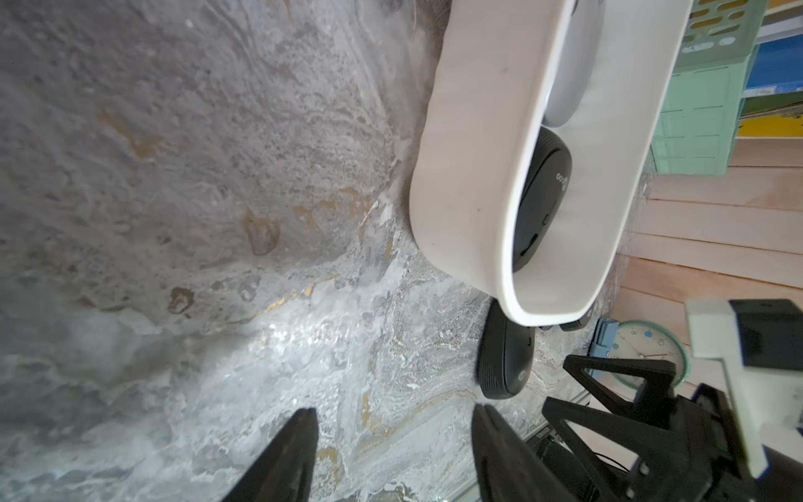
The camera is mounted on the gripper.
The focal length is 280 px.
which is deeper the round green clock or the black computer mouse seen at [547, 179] the round green clock
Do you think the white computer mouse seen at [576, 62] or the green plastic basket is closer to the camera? the white computer mouse
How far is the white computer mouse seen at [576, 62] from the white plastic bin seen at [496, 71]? 0.13 meters
